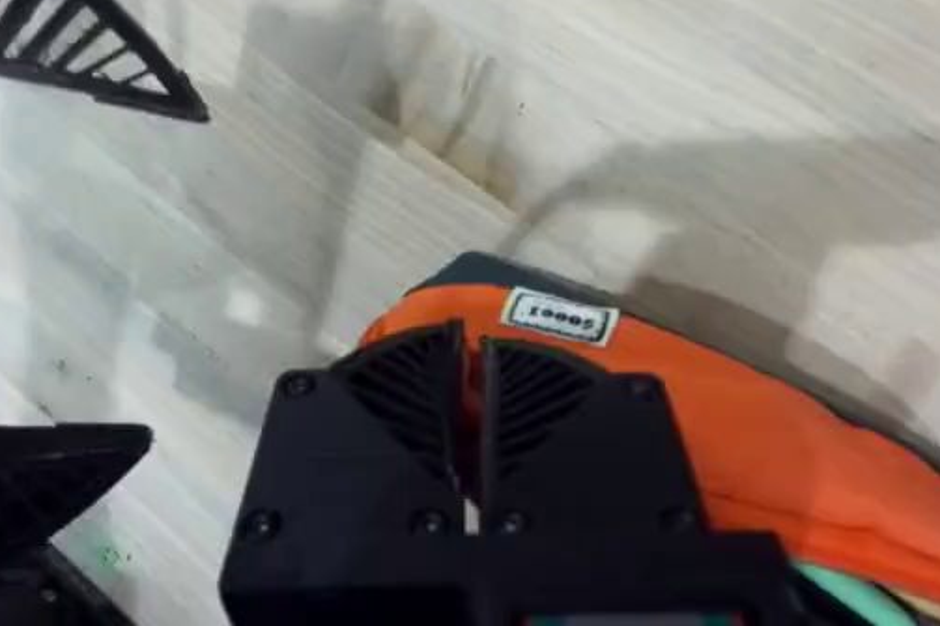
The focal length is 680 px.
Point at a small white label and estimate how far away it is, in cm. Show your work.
Position in the image: (537, 311)
Opposite edges: (505, 304), (613, 328)
Span in pixels = √((613 − 505)² + (328 − 304)²) = 111 px
Real span ≈ 3.6 cm
Depth = focal length × real span ÷ span in pixels = 680 × 3.6 ÷ 111 = 22.1 cm
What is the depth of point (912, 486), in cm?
20.1
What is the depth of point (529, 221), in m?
0.275
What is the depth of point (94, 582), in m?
0.358
